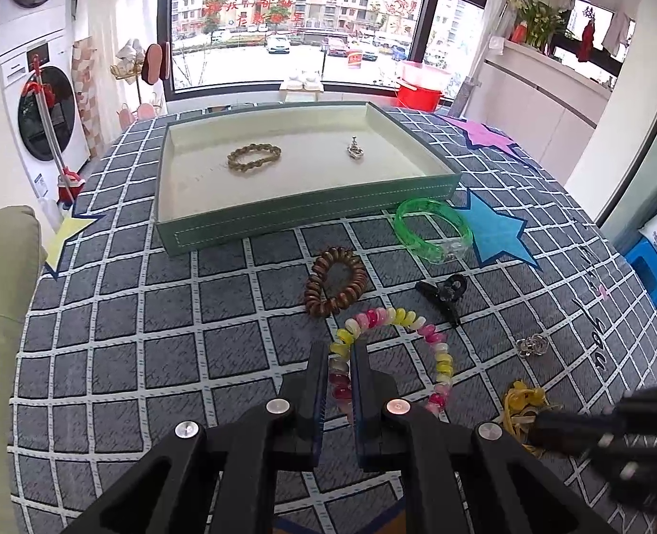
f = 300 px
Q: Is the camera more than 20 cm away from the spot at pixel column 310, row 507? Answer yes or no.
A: No
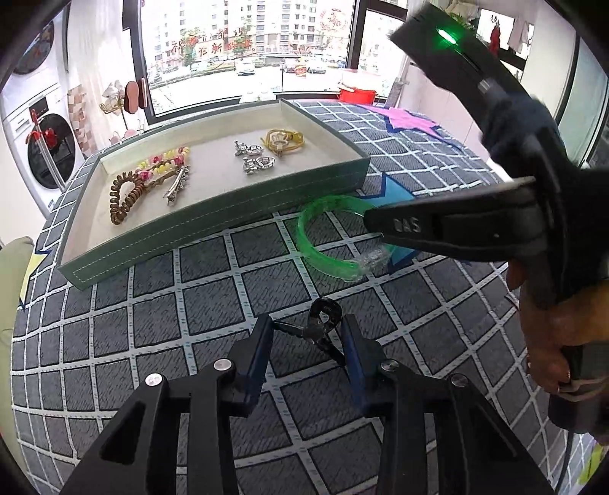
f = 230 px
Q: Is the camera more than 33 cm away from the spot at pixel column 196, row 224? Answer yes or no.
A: No
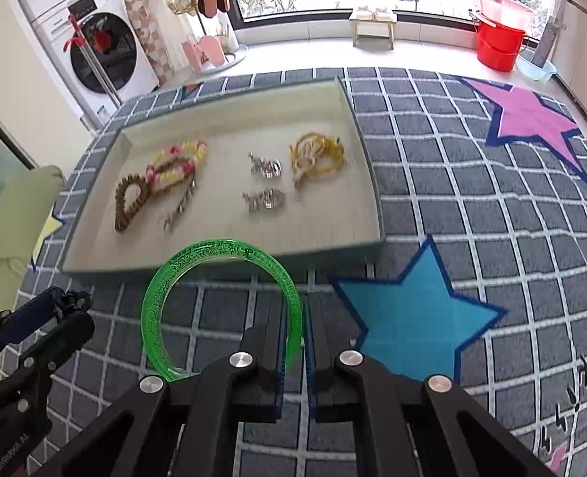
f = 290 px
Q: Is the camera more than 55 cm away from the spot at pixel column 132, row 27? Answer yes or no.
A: Yes
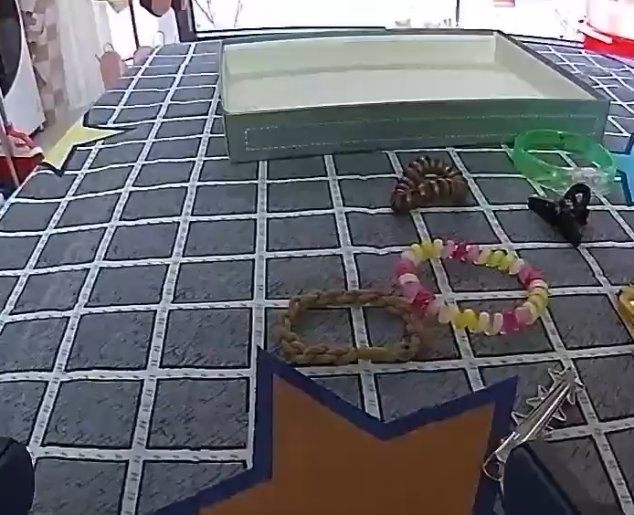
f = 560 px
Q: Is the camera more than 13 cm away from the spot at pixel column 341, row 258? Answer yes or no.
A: Yes
